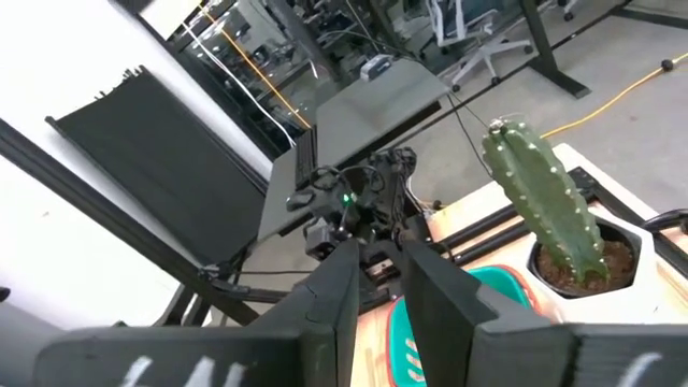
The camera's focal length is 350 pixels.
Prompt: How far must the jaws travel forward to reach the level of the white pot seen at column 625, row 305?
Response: 0.216 meters

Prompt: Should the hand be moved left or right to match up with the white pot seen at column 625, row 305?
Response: right

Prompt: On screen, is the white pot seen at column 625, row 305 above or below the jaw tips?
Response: below

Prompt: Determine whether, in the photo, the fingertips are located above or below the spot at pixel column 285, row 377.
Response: above

